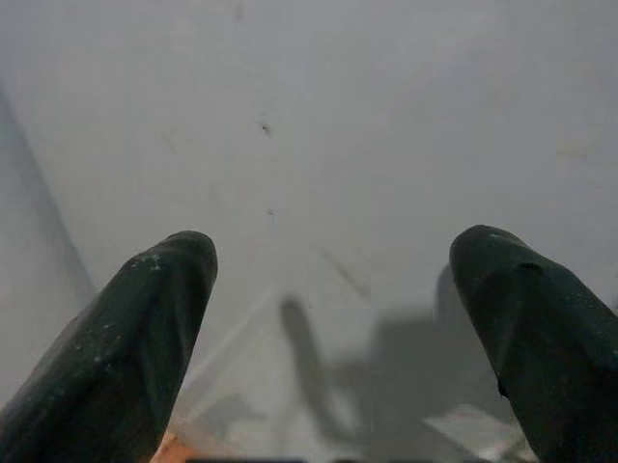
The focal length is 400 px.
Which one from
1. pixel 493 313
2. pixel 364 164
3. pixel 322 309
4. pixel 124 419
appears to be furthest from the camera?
pixel 322 309

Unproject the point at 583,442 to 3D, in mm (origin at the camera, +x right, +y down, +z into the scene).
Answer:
(43, 33, 62)

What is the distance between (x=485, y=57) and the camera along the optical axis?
4.06 inches

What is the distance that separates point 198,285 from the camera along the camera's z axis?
0.09 meters

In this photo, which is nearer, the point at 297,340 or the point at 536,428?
the point at 536,428

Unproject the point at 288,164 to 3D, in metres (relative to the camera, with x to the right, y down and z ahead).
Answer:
(-0.010, -0.027, 0.159)

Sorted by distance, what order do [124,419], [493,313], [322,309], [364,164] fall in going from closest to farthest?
[124,419]
[493,313]
[364,164]
[322,309]

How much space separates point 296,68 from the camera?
0.14m

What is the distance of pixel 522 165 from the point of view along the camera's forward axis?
0.365 feet

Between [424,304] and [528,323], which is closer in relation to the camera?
[528,323]

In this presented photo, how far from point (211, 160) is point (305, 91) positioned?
64 mm

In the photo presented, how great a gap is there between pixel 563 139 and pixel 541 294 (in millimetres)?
56

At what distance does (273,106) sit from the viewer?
0.488 ft

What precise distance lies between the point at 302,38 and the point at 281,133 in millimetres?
36

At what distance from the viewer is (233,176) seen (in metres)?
0.18

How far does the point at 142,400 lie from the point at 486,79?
0.11 m

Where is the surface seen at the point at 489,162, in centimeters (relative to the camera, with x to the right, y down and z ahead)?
(5.3, -2.1, 11.6)

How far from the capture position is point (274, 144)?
158mm

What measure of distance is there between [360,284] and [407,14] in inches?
4.10

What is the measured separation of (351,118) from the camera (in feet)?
0.44

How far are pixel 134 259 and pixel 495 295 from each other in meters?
0.07

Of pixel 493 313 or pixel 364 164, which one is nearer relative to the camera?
pixel 493 313

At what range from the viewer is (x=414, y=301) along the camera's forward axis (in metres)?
0.16
